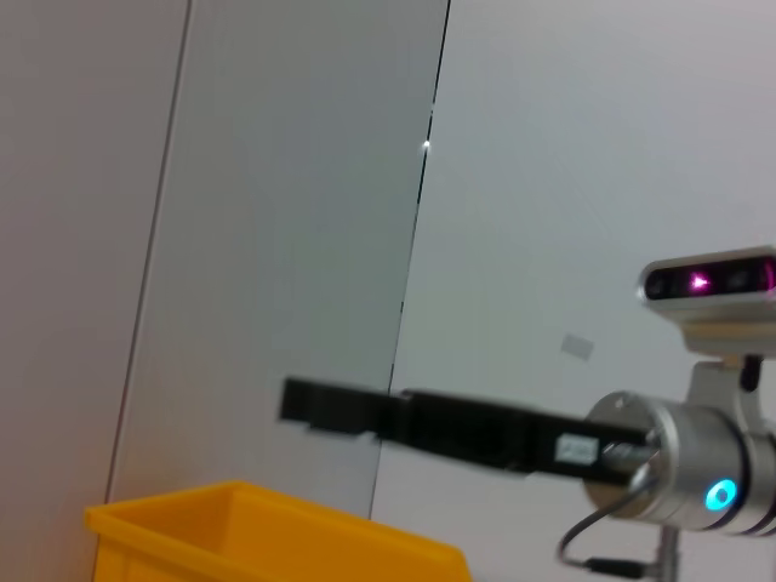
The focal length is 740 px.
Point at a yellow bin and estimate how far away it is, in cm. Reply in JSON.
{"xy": [230, 532], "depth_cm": 53.2}
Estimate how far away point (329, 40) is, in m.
0.631
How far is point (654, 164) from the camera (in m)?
0.747
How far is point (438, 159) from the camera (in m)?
0.833
